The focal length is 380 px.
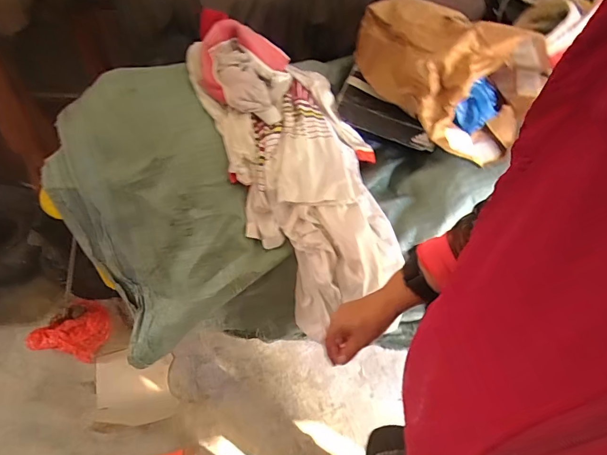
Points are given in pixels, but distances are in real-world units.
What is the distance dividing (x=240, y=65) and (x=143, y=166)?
0.285 meters

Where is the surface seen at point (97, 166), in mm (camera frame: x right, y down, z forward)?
(-400, -119, 716)

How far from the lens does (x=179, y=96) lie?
73.2 centimetres

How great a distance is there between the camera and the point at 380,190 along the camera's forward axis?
2.641 feet

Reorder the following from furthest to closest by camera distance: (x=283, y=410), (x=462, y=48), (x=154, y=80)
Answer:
(x=283, y=410) > (x=154, y=80) > (x=462, y=48)

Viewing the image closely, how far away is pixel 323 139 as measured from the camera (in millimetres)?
753

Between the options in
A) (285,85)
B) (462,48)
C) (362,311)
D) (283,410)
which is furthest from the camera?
(283,410)

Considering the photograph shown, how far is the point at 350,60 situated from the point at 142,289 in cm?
72.9

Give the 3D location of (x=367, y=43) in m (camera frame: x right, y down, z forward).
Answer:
(0.125, -0.366, 0.757)

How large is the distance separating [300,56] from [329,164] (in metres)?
0.332

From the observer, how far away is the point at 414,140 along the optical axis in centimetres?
75.9

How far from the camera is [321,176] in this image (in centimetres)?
71.8

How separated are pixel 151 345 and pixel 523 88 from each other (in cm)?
89.2

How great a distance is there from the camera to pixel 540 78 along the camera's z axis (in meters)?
0.643

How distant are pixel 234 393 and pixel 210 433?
5.11 inches

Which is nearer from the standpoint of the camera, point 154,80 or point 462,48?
point 462,48

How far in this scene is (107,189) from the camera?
2.403ft

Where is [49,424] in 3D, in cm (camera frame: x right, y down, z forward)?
(-75.4, 58.1, 111.3)

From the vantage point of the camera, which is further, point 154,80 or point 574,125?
point 154,80

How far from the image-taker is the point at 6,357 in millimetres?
1228

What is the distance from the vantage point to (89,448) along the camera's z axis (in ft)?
3.538

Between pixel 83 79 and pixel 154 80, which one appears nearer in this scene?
pixel 154 80

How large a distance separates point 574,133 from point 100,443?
51.89 inches
